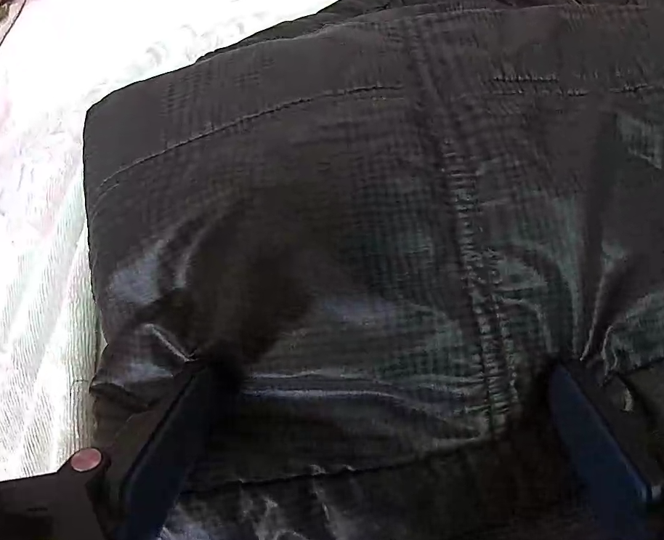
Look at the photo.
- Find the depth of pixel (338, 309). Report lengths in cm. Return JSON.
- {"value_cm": 10.4}
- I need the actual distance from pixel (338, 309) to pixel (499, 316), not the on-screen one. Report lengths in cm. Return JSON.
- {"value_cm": 3.7}
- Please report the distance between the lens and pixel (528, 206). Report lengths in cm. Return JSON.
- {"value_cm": 10.1}
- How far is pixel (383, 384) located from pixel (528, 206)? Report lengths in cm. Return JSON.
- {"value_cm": 5.5}
